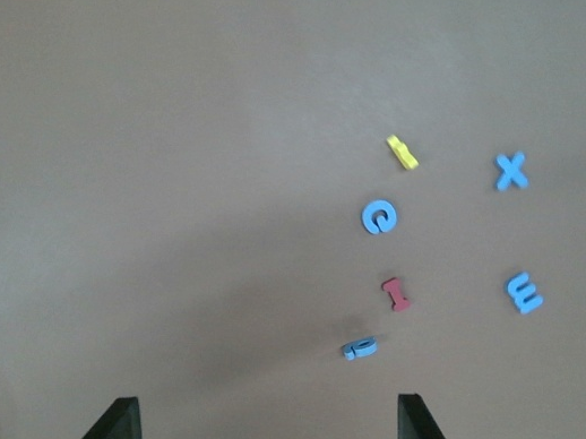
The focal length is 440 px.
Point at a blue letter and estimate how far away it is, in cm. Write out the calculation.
Position in the image: (360, 349)
Edge pixels: (342, 354), (377, 344)
Size in the image = √((377 − 342)² + (354 − 344)²) = 36 px
Real size ≈ 3.6 cm
Depth = focal length × real size / size in the image = 440 × 3.6 / 36 = 44.0 cm
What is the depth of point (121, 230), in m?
0.431
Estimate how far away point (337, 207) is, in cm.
42.3
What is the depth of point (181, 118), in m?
0.412
